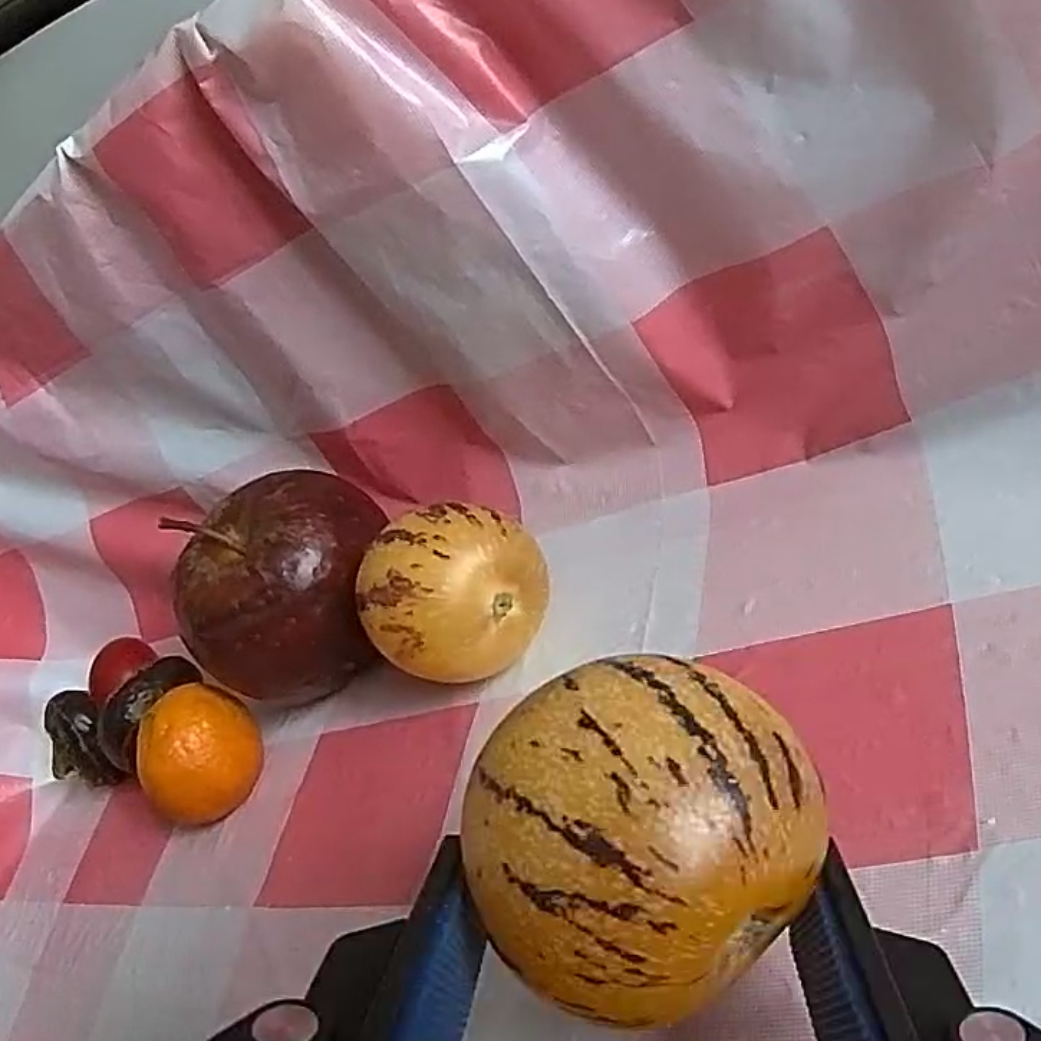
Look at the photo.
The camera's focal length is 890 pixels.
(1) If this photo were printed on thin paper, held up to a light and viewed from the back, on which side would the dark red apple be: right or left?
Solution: Right
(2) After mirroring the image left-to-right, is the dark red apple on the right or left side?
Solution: Right
